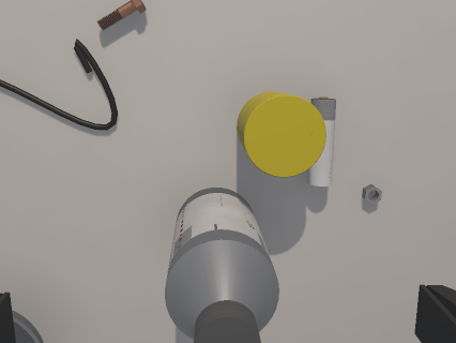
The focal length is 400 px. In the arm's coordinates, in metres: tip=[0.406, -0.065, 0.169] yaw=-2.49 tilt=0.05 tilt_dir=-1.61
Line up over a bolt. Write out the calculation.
Bolt: at (122, 12)
Where the gripper would land: (205, 142)
Error right in the image ≈ -0.056 m
Error up in the image ≈ 0.094 m
Image right, in the arm's axes = (cos(yaw), sin(yaw)) = (cos(-2.49), sin(-2.49)) = (-0.795, -0.606)
Image up, in the arm's axes = (-sin(yaw), cos(yaw)) = (0.606, -0.795)
Move = error right · image right + error up · image up = -0.056 · (-0.795, -0.606) + 0.094 · (0.606, -0.795) = (0.101, -0.041) m
Target = tip + move = (0.406, -0.065) + (0.101, -0.041) = (0.507, -0.106) m
Distance to move = √(0.101² + (-0.041)²) = 0.109 m
Lined up to begin with (within 0.02 m)? 0.109 ≥ 0.02, so no
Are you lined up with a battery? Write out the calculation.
Battery: at (324, 163)
Where the gripper would land: (205, 142)
Error right in the image ≈ 0.088 m
Error up in the image ≈ -0.015 m
Image right, in the arm's axes = (cos(yaw), sin(yaw)) = (cos(-2.49), sin(-2.49)) = (-0.795, -0.606)
Image up, in the arm's axes = (-sin(yaw), cos(yaw)) = (0.606, -0.795)
Move = error right · image right + error up · image up = 0.088 · (-0.795, -0.606) + (-0.015) · (0.606, -0.795) = (-0.079, -0.041) m
Target = tip + move = (0.406, -0.065) + (-0.079, -0.041) = (0.327, -0.106) m
Distance to move = √((-0.079)² + (-0.041)²) = 0.089 m
Lined up (within 0.02 m)? 0.089 ≥ 0.02, so no
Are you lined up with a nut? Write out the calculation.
Nut: at (375, 197)
Where the gripper would land: (205, 142)
Error right in the image ≈ 0.134 m
Error up in the image ≈ -0.047 m
Image right, in the arm's axes = (cos(yaw), sin(yaw)) = (cos(-2.49), sin(-2.49)) = (-0.795, -0.606)
Image up, in the arm's axes = (-sin(yaw), cos(yaw)) = (0.606, -0.795)
Move = error right · image right + error up · image up = 0.134 · (-0.795, -0.606) + (-0.047) · (0.606, -0.795) = (-0.135, -0.044) m
Target = tip + move = (0.406, -0.065) + (-0.135, -0.044) = (0.271, -0.109) m
Distance to move = √((-0.135)² + (-0.044)²) = 0.142 m
Lined up (within 0.02 m)? 0.142 ≥ 0.02, so no
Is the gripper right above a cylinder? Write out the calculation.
Cylinder: at (282, 133)
Where the gripper would land: (205, 142)
Error right in the image ≈ 0.049 m
Error up in the image ≈ 0.013 m
Image right, in the arm's axes = (cos(yaw), sin(yaw)) = (cos(-2.49), sin(-2.49)) = (-0.795, -0.606)
Image up, in the arm's axes = (-sin(yaw), cos(yaw)) = (0.606, -0.795)
Move = error right · image right + error up · image up = 0.049 · (-0.795, -0.606) + 0.013 · (0.606, -0.795) = (-0.031, -0.040) m
Target = tip + move = (0.406, -0.065) + (-0.031, -0.040) = (0.375, -0.105) m
Distance to move = √((-0.031)² + (-0.040)²) = 0.051 m
Lined up (within 0.02 m)? 0.051 ≥ 0.02, so no
